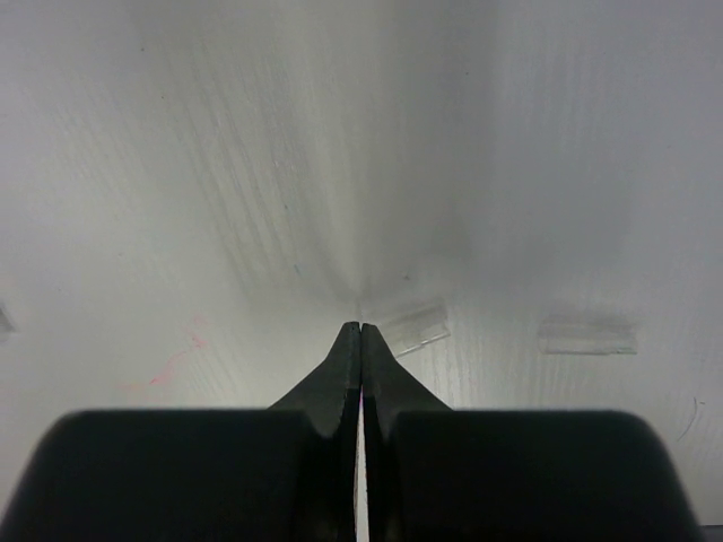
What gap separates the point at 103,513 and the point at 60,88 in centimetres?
13.1

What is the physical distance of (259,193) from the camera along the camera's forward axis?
13.5cm

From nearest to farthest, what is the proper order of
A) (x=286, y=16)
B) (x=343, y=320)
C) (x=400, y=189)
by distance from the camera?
(x=286, y=16)
(x=400, y=189)
(x=343, y=320)

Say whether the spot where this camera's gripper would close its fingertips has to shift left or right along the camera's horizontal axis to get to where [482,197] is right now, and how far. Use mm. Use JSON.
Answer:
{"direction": "right", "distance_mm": 37}

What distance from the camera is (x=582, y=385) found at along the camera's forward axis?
0.571 feet

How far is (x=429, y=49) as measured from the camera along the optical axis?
4.40 inches

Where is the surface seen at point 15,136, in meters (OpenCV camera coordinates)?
(-0.102, -0.041, 0.128)

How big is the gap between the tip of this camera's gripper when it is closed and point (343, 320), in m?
0.01

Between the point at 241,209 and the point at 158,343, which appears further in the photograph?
the point at 158,343

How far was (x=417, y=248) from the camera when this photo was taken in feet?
0.47

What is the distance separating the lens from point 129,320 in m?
0.16

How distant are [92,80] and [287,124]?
0.176 ft

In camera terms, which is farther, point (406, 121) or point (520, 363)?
point (520, 363)

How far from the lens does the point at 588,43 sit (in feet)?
0.36

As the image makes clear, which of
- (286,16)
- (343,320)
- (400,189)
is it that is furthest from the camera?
(343,320)

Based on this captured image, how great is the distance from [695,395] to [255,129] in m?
0.19

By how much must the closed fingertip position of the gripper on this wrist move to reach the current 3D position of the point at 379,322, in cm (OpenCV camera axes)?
(0.6, -0.3, 1.1)

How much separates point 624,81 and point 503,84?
0.03 metres

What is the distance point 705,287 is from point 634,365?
0.04m

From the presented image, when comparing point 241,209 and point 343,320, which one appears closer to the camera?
point 241,209

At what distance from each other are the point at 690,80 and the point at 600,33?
0.093ft

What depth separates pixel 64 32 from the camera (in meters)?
0.11

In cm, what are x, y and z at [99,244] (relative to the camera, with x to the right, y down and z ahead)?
(-8.9, -1.0, 14.6)

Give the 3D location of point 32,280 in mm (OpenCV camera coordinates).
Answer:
(-119, 2, 155)

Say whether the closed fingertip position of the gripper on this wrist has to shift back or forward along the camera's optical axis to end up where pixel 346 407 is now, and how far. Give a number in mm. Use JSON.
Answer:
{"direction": "back", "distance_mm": 68}

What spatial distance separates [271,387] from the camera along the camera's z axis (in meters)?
0.18

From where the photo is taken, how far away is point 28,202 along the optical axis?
0.456ft
